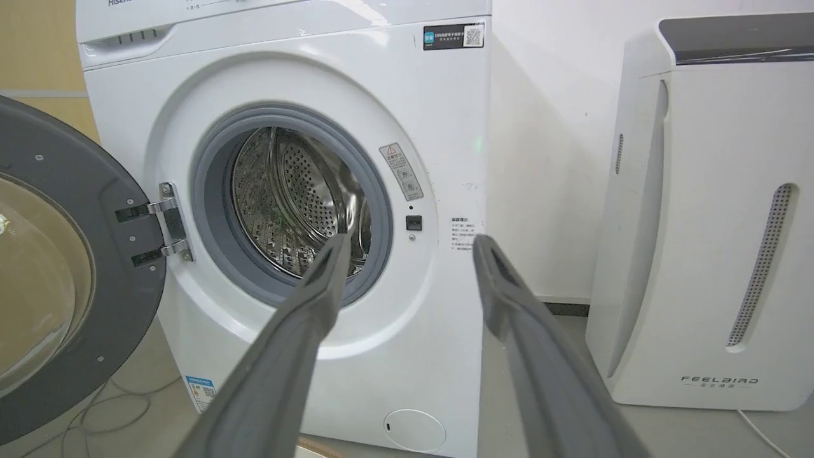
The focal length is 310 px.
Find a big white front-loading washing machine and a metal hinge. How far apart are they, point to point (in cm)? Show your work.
Big white front-loading washing machine: pixel (289, 113), depth ≈ 42.2 cm
Metal hinge: pixel (165, 207), depth ≈ 49.7 cm
Difference across the image ≈ 26.2 cm
Depth difference = 49.7 − 42.2 = 7.5 cm
Distance = √(difference across the image² + depth difference²) = √(26.2² + 7.5²) = 27.3 cm
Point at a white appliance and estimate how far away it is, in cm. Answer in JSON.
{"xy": [699, 338], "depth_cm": 55.6}
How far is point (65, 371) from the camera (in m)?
0.417
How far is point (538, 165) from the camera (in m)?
0.837
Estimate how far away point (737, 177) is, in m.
0.449
